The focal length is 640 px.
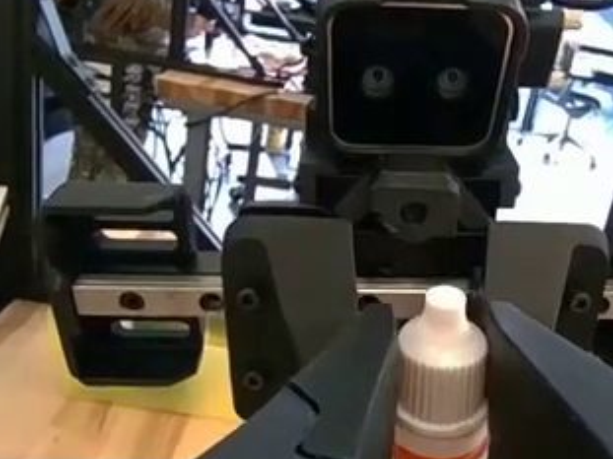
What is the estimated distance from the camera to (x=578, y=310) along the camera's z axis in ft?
0.46

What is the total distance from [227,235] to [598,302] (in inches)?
3.36

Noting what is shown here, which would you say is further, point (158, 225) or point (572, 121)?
point (572, 121)

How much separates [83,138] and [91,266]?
0.42 meters

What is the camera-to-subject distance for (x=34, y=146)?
0.56 meters

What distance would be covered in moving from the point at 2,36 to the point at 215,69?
116.7 centimetres

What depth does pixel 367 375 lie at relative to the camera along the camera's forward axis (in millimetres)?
78

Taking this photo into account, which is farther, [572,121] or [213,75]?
[572,121]

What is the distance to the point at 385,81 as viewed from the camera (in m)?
0.15

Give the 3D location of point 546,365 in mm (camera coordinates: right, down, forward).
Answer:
(30, 17, 77)

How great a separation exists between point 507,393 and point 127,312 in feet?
0.36

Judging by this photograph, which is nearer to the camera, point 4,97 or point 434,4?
point 434,4

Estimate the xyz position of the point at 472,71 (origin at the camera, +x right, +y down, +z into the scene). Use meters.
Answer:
(0.040, -0.038, 0.151)

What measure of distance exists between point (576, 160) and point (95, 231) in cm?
451.9

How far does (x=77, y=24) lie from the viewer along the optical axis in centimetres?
161.2

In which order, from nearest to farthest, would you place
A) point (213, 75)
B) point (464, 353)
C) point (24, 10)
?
point (464, 353), point (24, 10), point (213, 75)

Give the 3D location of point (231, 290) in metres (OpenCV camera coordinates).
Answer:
(-0.016, 0.014, 0.146)

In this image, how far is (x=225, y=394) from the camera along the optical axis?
0.48 metres

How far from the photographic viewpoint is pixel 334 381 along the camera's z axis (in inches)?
2.98

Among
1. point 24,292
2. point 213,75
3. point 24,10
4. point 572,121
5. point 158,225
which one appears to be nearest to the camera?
point 158,225

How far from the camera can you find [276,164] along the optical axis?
9.864ft

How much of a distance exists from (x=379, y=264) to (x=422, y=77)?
49 mm

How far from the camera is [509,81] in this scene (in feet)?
0.50
